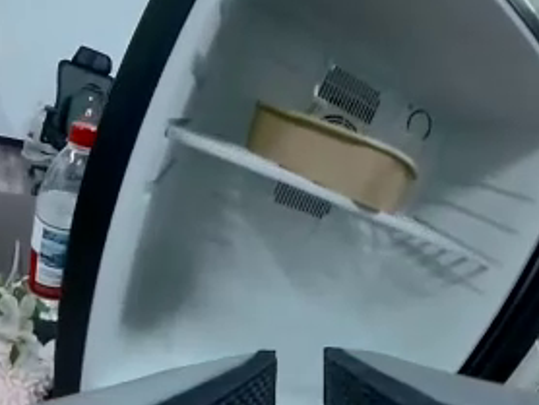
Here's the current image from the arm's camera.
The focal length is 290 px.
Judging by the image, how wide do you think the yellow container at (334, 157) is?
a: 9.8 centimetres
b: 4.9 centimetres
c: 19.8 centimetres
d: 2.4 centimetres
b
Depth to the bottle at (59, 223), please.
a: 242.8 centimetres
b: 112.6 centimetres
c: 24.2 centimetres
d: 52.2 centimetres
c
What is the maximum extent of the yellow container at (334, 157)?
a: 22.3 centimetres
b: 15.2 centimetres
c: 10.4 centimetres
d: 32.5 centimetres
b
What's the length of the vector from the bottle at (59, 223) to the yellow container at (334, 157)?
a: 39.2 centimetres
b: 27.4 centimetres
b
